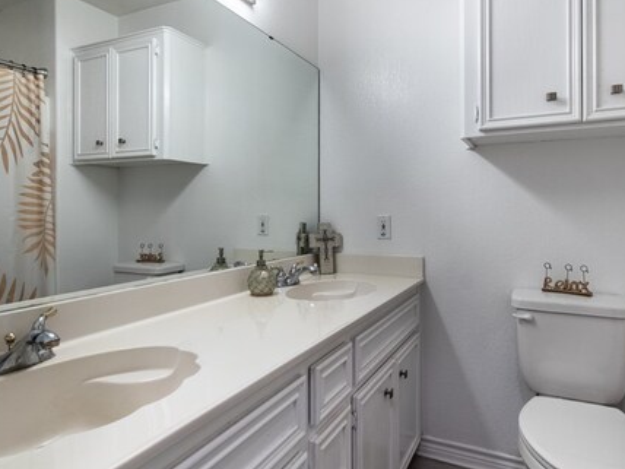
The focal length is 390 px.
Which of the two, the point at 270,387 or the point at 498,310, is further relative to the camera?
the point at 498,310

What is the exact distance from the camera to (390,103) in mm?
1947

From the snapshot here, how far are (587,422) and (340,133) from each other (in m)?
1.61

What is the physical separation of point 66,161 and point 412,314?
1418 mm

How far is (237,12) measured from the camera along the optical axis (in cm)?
158

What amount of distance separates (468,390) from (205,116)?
1668mm

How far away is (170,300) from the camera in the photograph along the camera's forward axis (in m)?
1.28

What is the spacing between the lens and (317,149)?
214 centimetres

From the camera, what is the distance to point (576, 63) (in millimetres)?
1296

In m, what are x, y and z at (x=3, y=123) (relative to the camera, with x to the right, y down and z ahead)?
(-0.67, -0.25, 0.90)

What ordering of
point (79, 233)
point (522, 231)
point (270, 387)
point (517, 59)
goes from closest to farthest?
1. point (270, 387)
2. point (79, 233)
3. point (517, 59)
4. point (522, 231)

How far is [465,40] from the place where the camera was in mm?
1487

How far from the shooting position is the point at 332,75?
2106 millimetres

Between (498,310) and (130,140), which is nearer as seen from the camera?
(130,140)

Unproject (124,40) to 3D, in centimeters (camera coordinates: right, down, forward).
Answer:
(-53, -55, 112)

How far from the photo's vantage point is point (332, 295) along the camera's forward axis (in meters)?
1.81

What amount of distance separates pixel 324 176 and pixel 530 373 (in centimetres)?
133

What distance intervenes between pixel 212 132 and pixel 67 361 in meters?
0.88

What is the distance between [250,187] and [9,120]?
0.89 meters

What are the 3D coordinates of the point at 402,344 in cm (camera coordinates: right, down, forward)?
(38, 45, 166)

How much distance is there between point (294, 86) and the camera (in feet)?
6.48

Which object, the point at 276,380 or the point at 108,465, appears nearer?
the point at 108,465

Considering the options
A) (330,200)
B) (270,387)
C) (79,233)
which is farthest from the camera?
(330,200)
